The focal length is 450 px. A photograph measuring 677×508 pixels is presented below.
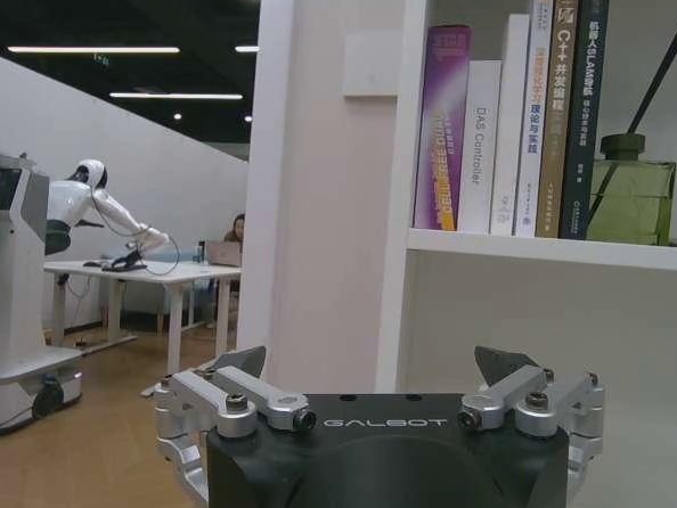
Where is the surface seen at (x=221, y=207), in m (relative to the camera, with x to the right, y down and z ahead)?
(-1.525, -0.603, 5.829)

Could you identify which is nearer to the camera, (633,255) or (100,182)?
(633,255)

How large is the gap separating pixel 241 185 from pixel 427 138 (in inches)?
231.42

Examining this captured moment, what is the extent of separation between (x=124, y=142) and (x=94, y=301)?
154.2 cm

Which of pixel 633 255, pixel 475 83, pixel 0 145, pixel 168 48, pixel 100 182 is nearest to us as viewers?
pixel 633 255

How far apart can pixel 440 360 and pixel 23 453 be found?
220.8cm

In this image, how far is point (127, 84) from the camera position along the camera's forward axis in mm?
6599

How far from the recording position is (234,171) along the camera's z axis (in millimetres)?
6118

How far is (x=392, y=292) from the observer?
0.391 metres

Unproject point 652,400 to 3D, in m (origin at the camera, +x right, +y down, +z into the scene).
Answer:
(0.402, 0.188, 0.560)

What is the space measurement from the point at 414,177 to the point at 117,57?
7.571 m

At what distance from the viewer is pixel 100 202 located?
8.312 feet

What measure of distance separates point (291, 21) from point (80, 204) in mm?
2332

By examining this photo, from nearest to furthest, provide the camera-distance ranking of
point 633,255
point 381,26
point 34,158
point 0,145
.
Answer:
point 633,255 < point 381,26 < point 0,145 < point 34,158

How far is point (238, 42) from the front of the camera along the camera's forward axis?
5.828 meters

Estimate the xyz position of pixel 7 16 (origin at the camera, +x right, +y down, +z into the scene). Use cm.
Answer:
(-413.5, -297.3, 560.7)

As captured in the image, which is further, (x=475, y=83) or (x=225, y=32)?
(x=225, y=32)

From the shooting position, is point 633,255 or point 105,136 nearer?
point 633,255

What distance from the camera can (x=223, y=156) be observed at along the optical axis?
19.310 feet

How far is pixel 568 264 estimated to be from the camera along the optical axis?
0.578 meters

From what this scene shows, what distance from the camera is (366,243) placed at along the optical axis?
64.9 cm

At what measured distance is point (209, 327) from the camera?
4.633 meters

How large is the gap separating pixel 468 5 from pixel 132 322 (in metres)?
4.479
